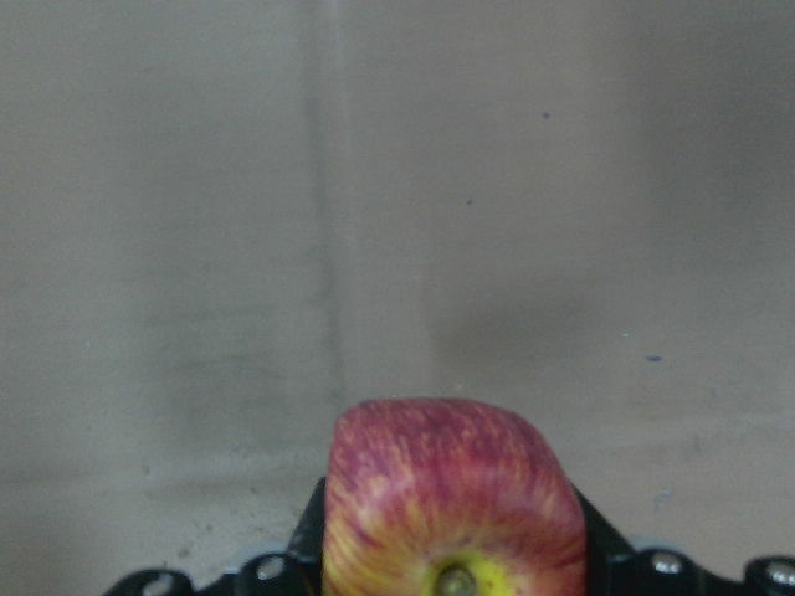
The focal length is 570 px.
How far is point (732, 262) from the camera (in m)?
0.236
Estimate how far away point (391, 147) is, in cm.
23.7
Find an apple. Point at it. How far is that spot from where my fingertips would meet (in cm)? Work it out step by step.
Where the fingertips would meet: at (443, 509), depth ≈ 16.0 cm
Apple: at (451, 499), depth ≈ 11.4 cm
Forward = object depth - fingertip depth = 11.4 - 16.0 = -4.6 cm
Right of the fingertips ≈ -0.2 cm
Down from the fingertips ≈ -1.9 cm
Straight-line distance = sqrt(forward^2 + right^2 + down^2) = sqrt((-4.6)^2 + (-0.2)^2 + (-1.9)^2) = 5.0 cm
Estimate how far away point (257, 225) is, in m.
0.238
